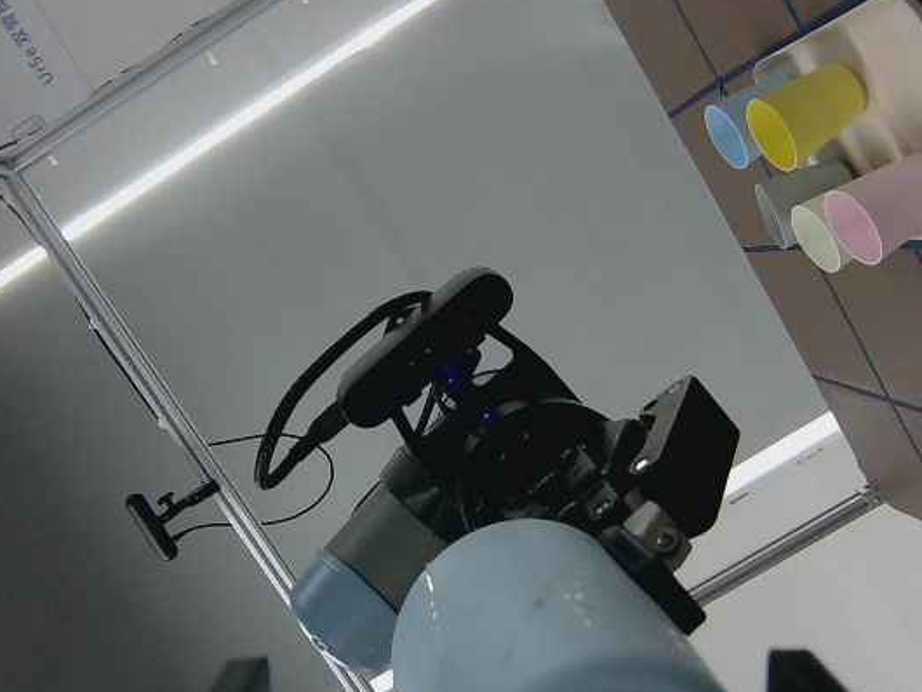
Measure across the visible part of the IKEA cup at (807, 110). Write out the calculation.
Real span: about 6.5 cm
Edges: (793, 81), (824, 144)
Span in pixels = sqrt((824 - 793)^2 + (144 - 81)^2) = 70 px
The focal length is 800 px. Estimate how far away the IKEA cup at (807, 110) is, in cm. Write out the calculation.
Distance = focal length * real span / span in pixels = 800 * 6.5 / 70 = 74.3 cm
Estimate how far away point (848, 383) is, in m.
1.194
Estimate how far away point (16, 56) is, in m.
2.405
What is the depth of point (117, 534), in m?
2.562
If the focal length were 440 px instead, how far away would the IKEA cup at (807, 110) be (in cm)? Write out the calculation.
Distance = focal length * real span / span in pixels = 440 * 6.5 / 70 = 40.9 cm
